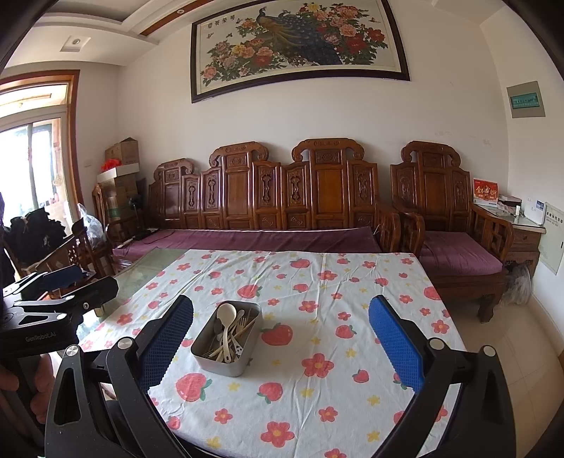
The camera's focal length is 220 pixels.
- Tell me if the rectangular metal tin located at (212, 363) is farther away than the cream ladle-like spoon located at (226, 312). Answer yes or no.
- No
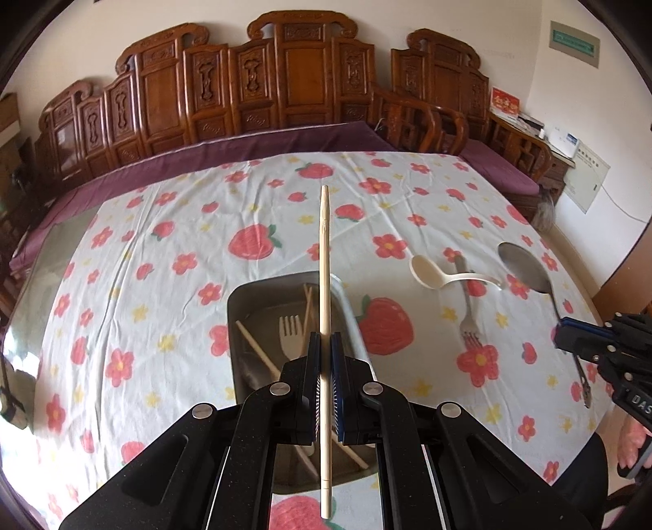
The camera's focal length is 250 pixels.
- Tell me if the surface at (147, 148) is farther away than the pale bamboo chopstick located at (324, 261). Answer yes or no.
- Yes
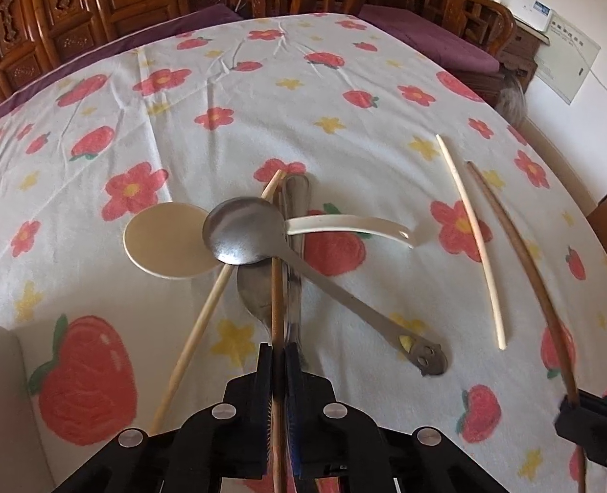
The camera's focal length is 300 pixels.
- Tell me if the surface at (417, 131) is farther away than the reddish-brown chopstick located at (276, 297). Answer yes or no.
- Yes
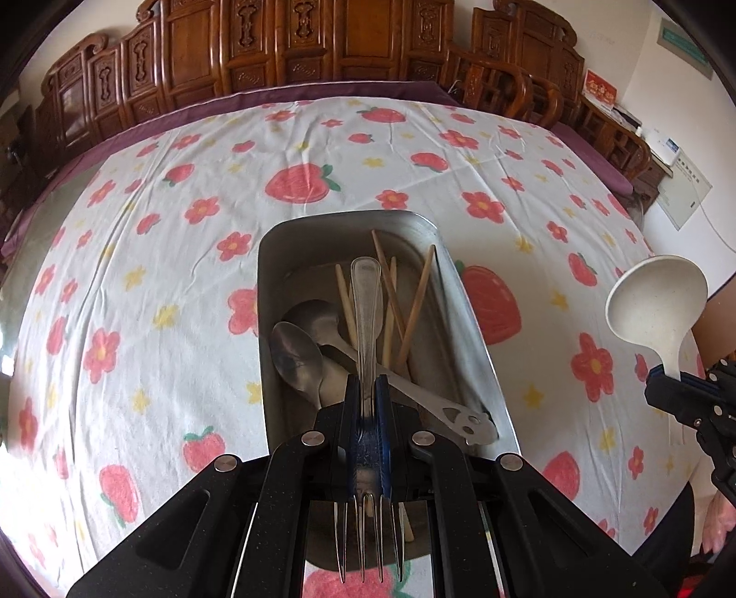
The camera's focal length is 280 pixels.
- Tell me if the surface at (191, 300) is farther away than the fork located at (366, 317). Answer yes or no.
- Yes
